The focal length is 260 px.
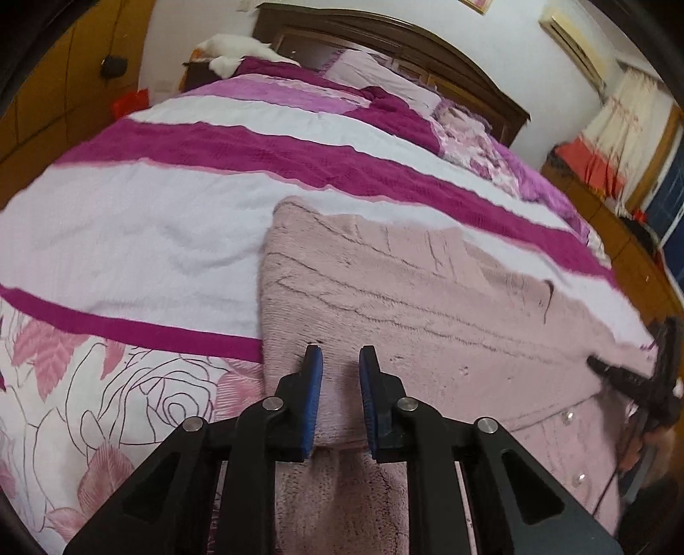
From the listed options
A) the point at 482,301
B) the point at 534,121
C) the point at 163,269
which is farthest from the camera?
the point at 534,121

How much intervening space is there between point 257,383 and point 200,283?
0.071 metres

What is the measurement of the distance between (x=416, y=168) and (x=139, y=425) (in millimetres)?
512

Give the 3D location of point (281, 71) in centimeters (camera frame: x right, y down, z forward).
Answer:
(-29.8, -106.7, 95.6)

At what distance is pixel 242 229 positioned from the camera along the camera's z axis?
0.184m

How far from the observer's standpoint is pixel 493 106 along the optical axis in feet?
4.350

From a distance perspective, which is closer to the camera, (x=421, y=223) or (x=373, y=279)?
(x=373, y=279)

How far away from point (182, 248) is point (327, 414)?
139mm

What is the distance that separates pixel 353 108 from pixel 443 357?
777mm

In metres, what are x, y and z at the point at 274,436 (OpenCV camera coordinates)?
(-0.019, 0.044, 0.066)

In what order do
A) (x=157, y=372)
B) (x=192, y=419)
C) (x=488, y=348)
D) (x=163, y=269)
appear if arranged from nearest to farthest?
(x=192, y=419), (x=157, y=372), (x=163, y=269), (x=488, y=348)

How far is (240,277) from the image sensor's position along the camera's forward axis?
15.5cm

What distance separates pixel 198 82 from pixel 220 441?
1684 millimetres

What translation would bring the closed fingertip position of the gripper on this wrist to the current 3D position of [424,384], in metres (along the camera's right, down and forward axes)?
(0.047, 0.021, 0.004)

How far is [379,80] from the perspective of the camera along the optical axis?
1141mm

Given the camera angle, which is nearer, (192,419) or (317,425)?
(192,419)

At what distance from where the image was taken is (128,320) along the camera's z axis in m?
0.109

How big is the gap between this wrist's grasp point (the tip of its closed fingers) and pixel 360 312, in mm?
32

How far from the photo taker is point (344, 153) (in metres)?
0.375

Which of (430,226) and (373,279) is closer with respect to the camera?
(373,279)

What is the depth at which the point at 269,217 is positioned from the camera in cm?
20.3

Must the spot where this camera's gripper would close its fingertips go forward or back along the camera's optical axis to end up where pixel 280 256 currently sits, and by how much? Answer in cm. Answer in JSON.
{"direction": "forward", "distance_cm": 2.7}

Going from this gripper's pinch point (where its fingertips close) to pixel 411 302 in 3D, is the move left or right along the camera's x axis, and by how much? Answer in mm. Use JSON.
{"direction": "right", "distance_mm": 48}

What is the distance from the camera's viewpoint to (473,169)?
579mm

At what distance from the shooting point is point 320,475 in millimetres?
91

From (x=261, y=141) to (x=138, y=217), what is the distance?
8.88 inches

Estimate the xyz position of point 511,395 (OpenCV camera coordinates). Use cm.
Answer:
(12.5, 8.1, 15.2)
